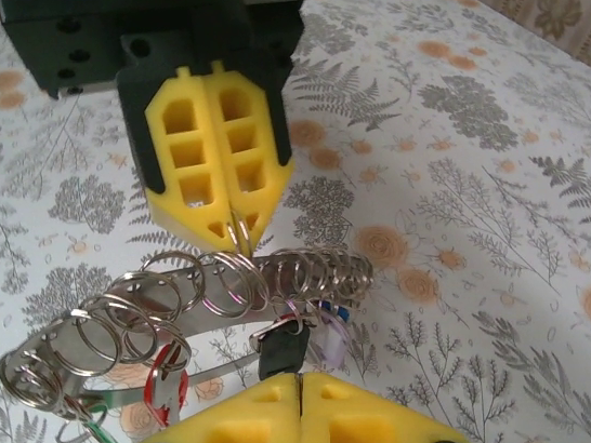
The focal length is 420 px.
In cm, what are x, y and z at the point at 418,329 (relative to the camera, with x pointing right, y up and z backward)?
(8.4, -7.3, -28.6)

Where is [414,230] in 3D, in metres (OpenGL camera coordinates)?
(0.096, -0.007, -0.341)

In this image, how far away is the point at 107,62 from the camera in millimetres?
143

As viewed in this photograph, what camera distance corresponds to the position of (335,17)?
57.5cm

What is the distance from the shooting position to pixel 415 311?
0.965 feet

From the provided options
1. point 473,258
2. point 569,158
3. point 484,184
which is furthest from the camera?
point 569,158

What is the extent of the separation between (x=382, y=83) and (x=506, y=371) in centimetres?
32.8

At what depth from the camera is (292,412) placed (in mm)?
72

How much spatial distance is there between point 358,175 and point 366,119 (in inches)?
3.32

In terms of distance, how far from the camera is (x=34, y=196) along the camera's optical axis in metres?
0.348

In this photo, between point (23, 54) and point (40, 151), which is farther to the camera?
point (40, 151)

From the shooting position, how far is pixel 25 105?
1.397 feet

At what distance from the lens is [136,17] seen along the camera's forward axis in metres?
0.129

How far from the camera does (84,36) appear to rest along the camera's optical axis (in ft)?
0.424

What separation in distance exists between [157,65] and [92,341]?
89 mm

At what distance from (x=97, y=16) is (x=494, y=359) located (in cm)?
28.4

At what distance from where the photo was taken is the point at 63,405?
0.449 ft

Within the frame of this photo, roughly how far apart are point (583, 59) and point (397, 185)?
388 mm

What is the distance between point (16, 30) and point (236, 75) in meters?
0.063

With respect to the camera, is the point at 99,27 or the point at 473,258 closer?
the point at 99,27

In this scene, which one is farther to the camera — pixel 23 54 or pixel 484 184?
pixel 484 184

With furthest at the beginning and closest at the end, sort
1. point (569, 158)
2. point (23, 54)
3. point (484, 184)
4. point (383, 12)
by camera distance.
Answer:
point (383, 12) → point (569, 158) → point (484, 184) → point (23, 54)

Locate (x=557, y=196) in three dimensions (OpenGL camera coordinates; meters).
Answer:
(0.233, 0.023, -0.374)
